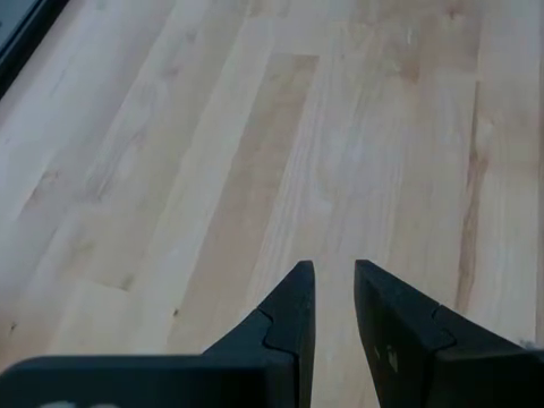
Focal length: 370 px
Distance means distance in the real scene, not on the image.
So how far is pixel (332, 167) from pixel (316, 274)?
Answer: 3.5 inches
Please report the distance between the lens and pixel (316, 274).
Answer: 10.1 inches
How far apart, point to point, are pixel (170, 221) and pixel (443, 333)?
Answer: 10.6 inches
Estimate depth: pixel (332, 167).
Answer: 11.5 inches
Is it more than 6 inches from the camera to pixel (168, 196)? Yes or no?
Answer: yes
From this vantage point, how far off is pixel (170, 221)?
Answer: 12.0 inches
How far away from the viewer does pixel (44, 184) sit?
Answer: 14.1 inches
